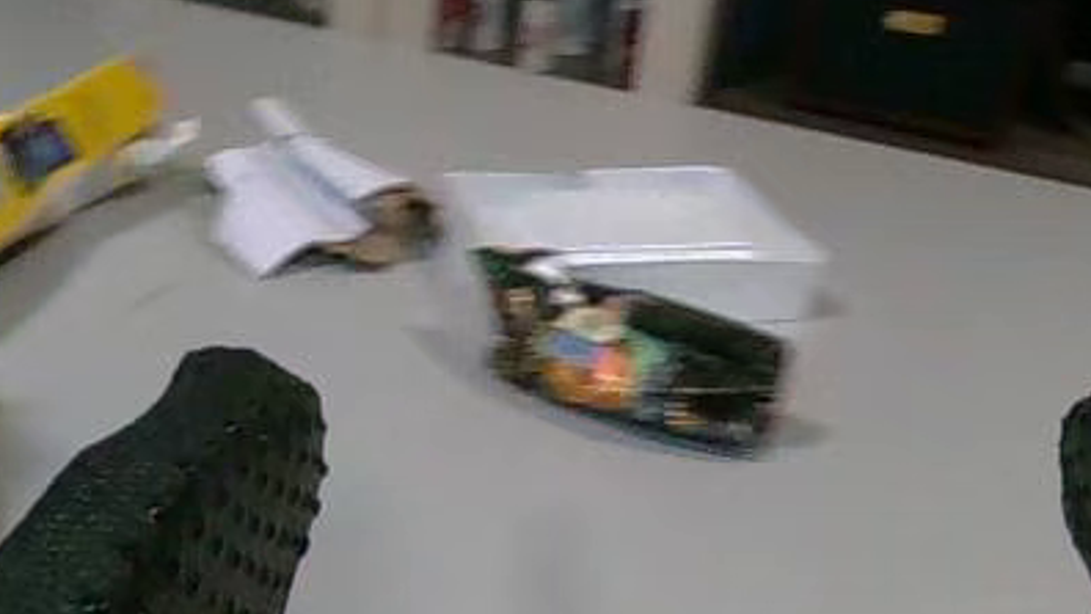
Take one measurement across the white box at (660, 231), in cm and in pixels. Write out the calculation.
Real size ≈ 16.3 cm
Edges: (445, 190), (824, 263)
Size in pixels = √((824 - 445)² + (263 - 190)²) = 386 px
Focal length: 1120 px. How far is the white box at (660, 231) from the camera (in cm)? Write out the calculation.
Depth = focal length × real size / size in pixels = 1120 × 16.3 / 386 = 47.3 cm
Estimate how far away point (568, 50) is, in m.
1.243
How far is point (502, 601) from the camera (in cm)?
29.7
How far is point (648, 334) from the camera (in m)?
0.382
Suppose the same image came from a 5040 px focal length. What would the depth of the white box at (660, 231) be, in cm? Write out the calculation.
Depth = focal length × real size / size in pixels = 5040 × 16.3 / 386 = 212.8 cm
